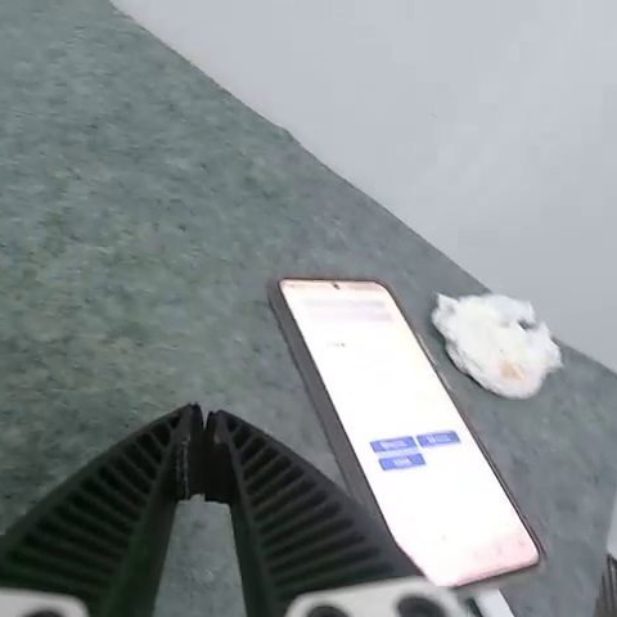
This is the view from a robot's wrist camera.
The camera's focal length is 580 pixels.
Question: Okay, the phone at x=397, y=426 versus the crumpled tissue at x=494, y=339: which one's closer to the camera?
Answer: phone

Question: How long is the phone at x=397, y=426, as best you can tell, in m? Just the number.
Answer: 0.158

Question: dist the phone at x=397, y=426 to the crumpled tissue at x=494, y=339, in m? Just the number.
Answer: 0.100

